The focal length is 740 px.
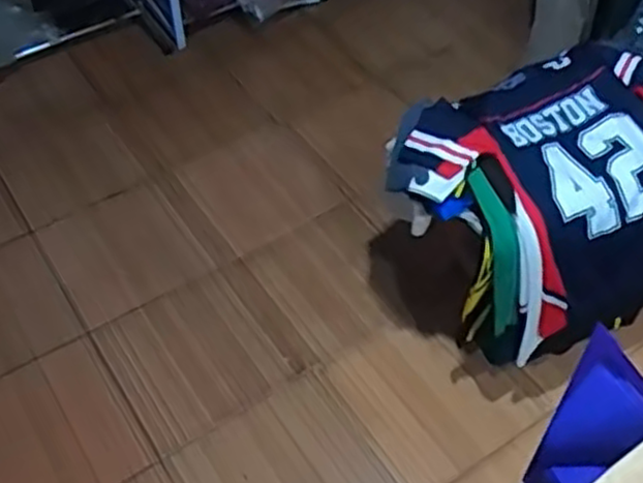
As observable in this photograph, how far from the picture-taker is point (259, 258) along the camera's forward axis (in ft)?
6.295

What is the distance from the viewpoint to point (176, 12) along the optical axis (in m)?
2.187

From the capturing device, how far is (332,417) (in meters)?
1.639

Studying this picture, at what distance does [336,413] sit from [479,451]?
31.5 cm

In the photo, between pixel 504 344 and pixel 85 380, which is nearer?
pixel 504 344

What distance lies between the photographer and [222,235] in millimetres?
2008

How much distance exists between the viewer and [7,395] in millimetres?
1724

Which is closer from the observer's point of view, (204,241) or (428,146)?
(428,146)

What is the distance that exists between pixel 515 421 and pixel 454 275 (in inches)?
13.63

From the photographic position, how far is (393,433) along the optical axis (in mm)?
1624

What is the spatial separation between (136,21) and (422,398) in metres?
1.446

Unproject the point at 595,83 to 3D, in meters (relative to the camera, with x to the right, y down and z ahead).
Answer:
(0.560, -0.323, 1.523)

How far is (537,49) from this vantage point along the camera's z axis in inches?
81.71

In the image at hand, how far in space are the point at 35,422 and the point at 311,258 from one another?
0.776 m

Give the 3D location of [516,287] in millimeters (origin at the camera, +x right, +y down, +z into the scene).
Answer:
(374, 87, 1428)

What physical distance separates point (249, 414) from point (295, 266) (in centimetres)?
44.0

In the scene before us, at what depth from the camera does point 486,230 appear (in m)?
1.391

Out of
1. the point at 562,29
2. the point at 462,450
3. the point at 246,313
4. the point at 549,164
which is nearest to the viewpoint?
the point at 549,164

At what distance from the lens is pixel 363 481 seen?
1.580m

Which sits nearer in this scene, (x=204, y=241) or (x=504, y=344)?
(x=504, y=344)

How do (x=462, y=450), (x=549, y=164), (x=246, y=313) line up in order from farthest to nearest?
1. (x=246, y=313)
2. (x=462, y=450)
3. (x=549, y=164)

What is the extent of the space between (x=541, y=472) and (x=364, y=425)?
0.882m

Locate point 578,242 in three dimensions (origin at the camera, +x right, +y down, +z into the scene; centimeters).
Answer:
(48.6, 0.2, 140.9)
